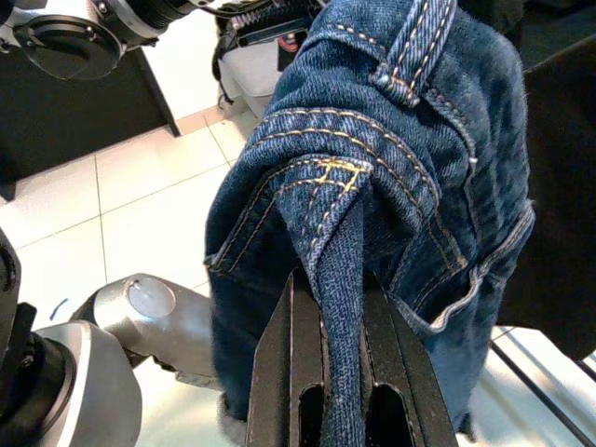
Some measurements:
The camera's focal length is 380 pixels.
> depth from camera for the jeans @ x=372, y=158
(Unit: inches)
3.4 in
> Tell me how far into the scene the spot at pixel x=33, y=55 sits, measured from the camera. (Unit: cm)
28.4 cm
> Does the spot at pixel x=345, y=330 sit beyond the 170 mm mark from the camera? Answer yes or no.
no
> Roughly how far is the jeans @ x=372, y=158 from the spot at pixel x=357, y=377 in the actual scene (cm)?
4.7 cm
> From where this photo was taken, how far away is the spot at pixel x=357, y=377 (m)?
0.068 m
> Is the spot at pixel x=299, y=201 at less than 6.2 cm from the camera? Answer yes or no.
no
